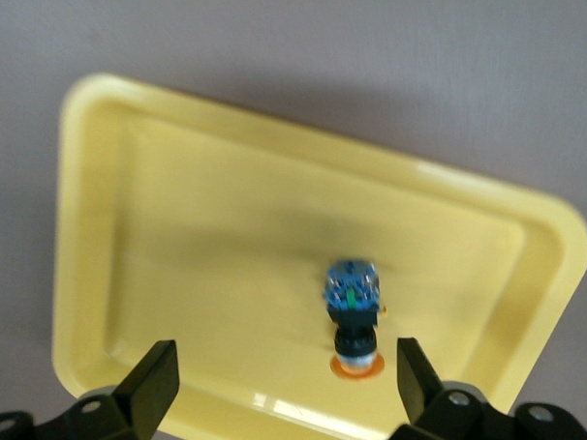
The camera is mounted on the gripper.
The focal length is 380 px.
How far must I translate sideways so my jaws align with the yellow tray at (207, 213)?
From here, 0.064 m left.

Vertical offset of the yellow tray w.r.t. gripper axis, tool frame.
I'd say 0.044 m up.

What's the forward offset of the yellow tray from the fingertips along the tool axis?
About 0.115 m along the axis.

